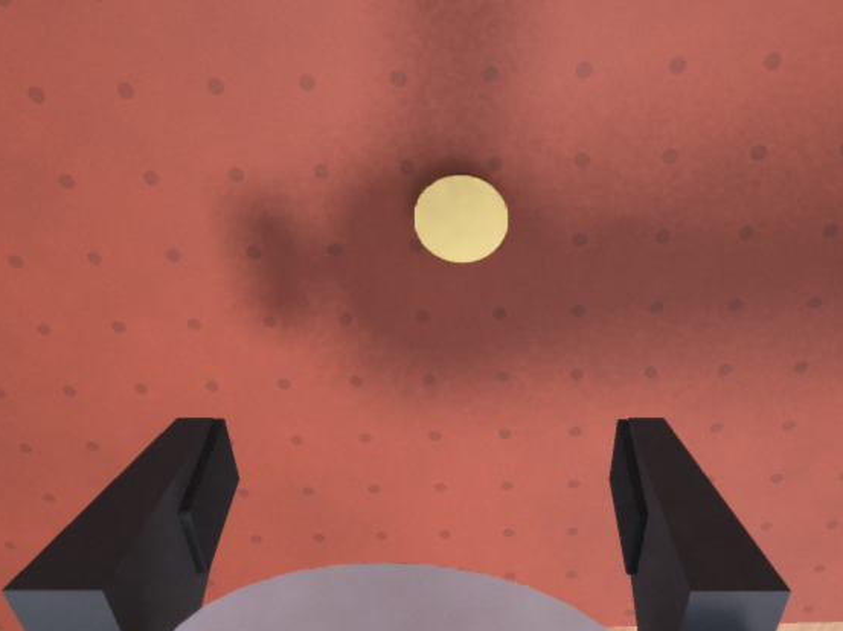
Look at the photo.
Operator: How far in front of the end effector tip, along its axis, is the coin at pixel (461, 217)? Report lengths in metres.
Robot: 0.074 metres along the approach axis.
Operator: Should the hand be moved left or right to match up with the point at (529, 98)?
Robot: My answer: right.
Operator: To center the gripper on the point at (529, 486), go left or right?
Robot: Should be right.
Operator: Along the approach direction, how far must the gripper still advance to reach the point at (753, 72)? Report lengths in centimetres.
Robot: 7.7 centimetres more.
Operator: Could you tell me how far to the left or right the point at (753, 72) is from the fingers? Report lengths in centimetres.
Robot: It's 7.2 centimetres to the right.
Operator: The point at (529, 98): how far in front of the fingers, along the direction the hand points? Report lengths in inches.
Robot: Around 3.0 inches to go.
